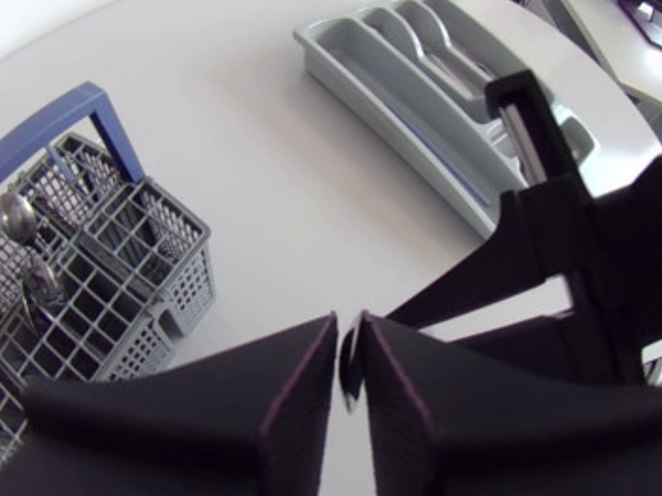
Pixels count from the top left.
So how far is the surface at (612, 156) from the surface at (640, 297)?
~0.596 meters

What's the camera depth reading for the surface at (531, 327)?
~0.115 meters

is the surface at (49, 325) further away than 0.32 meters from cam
No

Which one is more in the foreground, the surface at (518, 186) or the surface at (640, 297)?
The surface at (640, 297)

